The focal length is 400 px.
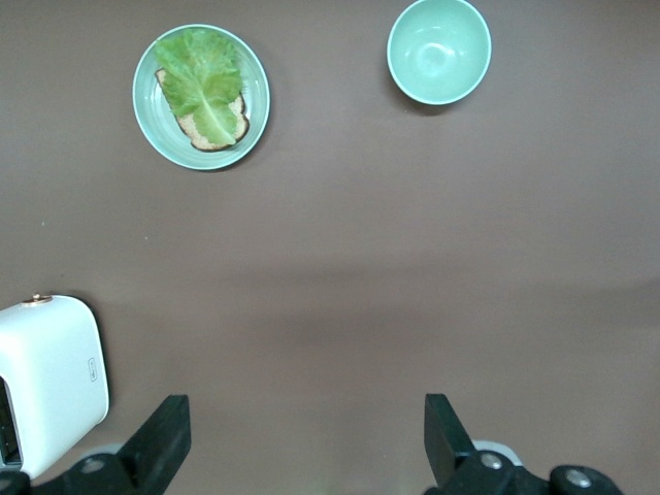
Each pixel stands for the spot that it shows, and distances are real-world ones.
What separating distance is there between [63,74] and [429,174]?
0.568 meters

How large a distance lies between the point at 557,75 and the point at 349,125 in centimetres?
30.5

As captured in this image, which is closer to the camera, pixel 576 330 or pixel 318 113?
pixel 318 113

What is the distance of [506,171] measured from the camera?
59.2 centimetres

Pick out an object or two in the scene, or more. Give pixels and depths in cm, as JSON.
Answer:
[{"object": "green bowl", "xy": [437, 51], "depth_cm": 55.4}]

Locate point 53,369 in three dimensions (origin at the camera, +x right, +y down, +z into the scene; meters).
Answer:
(-0.385, 0.162, 0.544)

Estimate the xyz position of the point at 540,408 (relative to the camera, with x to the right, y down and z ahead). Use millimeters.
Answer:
(344, 260, 657)

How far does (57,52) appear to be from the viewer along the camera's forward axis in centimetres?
58.8

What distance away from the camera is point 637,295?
617 mm

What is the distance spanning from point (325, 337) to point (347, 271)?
11.6cm

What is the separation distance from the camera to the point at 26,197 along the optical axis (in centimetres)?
63.0

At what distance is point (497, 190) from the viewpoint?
0.598m

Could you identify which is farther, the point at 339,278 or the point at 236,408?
the point at 236,408

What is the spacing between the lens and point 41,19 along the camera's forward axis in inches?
22.87

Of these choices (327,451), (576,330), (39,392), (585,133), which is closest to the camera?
(39,392)

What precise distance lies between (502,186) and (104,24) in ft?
2.077

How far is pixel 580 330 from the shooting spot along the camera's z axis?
631 millimetres

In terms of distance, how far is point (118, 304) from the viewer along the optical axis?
0.657 meters
